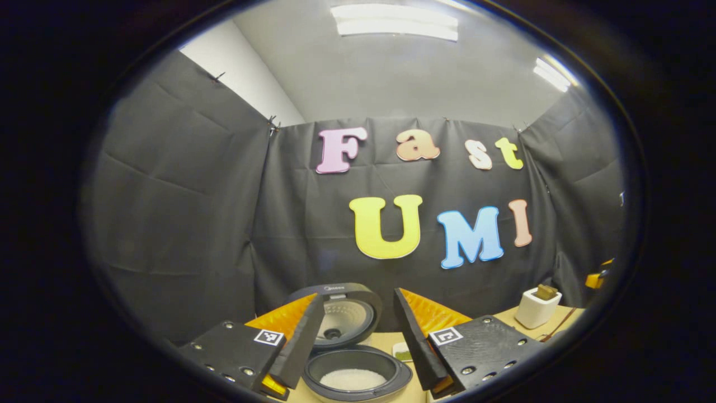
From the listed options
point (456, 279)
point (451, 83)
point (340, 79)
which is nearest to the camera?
point (456, 279)

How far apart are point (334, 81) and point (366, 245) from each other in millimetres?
2673

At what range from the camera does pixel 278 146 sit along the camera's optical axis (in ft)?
3.540

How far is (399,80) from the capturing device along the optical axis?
6.071ft

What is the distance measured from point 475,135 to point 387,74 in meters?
1.745

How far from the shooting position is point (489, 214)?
2.364 ft

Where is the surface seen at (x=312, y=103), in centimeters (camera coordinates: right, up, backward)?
(-78.9, 193.2, -258.9)

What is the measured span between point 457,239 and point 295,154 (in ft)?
3.449

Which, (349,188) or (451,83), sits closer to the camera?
(349,188)

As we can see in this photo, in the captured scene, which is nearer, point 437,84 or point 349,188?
point 349,188

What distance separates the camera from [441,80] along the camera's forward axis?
1.644 meters

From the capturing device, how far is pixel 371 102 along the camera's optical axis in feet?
7.691

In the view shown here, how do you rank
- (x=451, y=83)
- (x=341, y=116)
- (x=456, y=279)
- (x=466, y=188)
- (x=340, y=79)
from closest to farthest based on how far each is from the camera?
(x=456, y=279), (x=466, y=188), (x=451, y=83), (x=340, y=79), (x=341, y=116)

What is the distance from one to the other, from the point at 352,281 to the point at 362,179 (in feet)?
1.871

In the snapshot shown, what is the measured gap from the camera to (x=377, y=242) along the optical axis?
77.6 centimetres

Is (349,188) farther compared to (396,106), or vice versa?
(396,106)

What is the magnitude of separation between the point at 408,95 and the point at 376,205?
7.251 feet

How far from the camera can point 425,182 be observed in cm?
85.3

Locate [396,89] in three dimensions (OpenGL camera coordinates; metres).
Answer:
(0.534, 1.805, -2.006)

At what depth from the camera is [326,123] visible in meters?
1.117

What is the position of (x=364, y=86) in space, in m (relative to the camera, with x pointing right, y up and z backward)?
(0.087, 1.912, -2.092)

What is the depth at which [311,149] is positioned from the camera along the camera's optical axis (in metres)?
1.034

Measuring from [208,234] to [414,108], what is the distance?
2.835 m
